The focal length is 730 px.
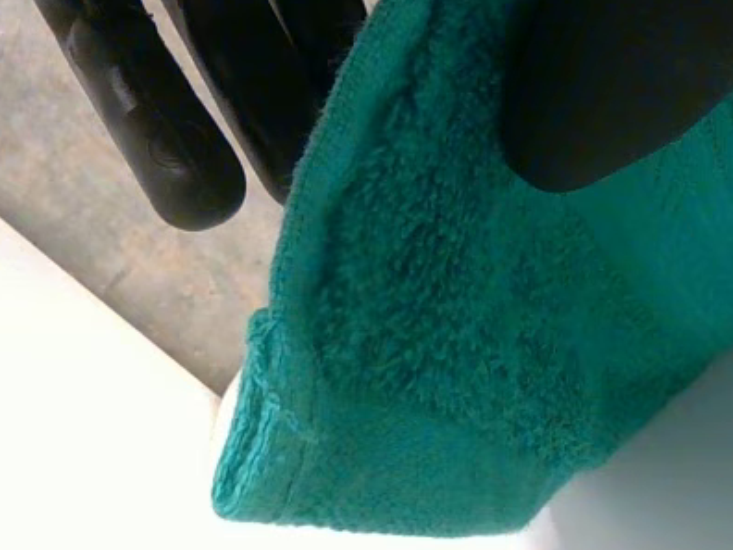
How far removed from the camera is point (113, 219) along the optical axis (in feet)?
2.094

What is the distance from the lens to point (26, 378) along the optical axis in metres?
0.495

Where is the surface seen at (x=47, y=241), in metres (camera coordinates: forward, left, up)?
(0.637, 0.277, 0.030)

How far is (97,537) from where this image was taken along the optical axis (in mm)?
436

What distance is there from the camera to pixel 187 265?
658 mm

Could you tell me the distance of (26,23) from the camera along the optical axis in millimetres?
579

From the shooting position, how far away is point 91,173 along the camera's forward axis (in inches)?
24.54

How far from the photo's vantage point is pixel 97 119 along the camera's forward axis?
609 millimetres

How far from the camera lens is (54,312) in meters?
0.579

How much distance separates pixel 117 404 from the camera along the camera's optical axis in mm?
550
